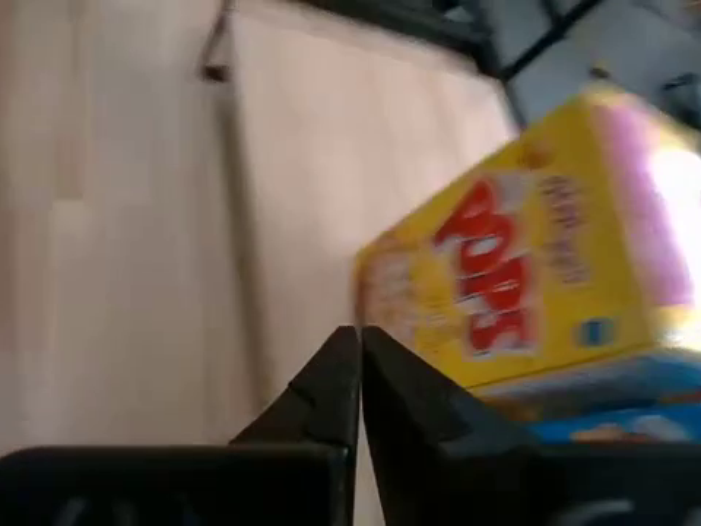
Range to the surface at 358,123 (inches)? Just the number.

10

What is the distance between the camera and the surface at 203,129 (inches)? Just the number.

10

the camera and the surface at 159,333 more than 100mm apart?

Yep.

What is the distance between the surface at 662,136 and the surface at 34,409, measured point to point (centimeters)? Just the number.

23

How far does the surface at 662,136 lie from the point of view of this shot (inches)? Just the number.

5

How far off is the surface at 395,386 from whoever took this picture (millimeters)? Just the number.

74

